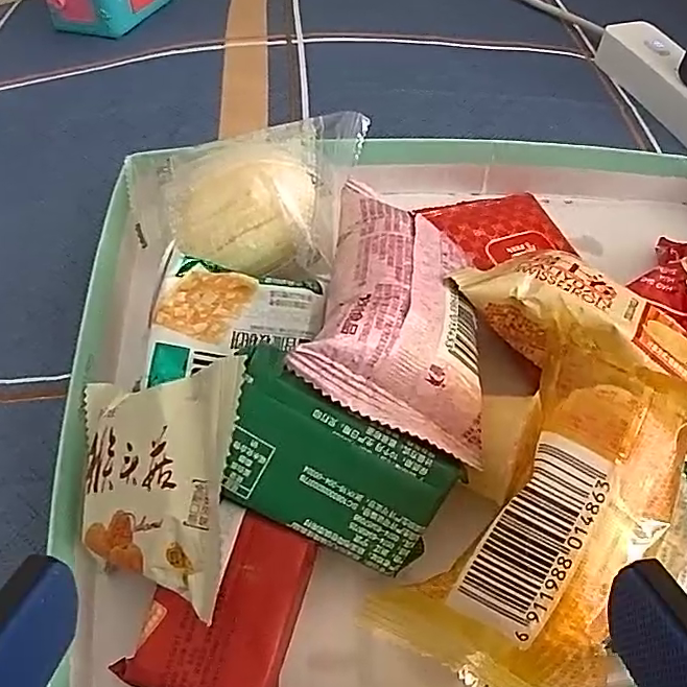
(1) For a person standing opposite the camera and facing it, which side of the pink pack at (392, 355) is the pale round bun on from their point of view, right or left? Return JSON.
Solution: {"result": "right"}
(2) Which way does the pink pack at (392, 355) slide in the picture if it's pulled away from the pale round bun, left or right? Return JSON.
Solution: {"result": "right"}
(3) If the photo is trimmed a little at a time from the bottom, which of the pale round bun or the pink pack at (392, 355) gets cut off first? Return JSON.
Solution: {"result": "the pink pack"}
